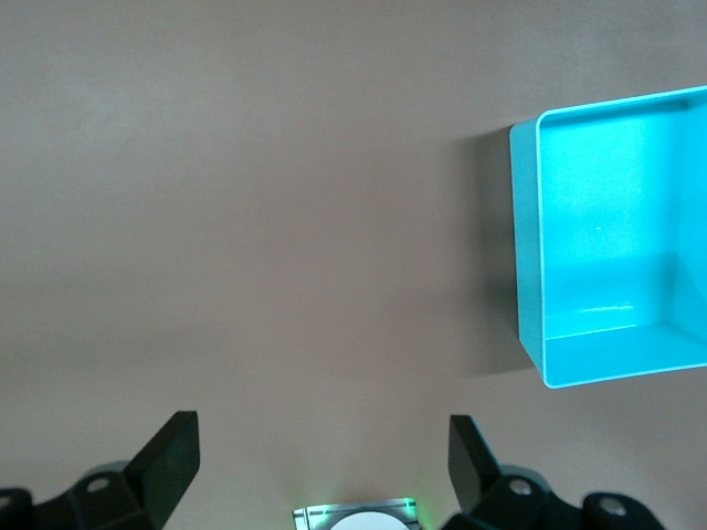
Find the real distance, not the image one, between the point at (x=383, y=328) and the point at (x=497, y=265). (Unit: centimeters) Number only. 17.8
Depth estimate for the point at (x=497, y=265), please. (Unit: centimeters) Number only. 58.1
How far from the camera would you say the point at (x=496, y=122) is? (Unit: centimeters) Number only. 52.9
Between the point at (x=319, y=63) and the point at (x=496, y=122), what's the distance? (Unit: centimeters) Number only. 22.7
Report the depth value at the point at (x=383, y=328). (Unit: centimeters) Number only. 60.1
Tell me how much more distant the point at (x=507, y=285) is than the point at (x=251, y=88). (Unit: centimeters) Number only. 7.8
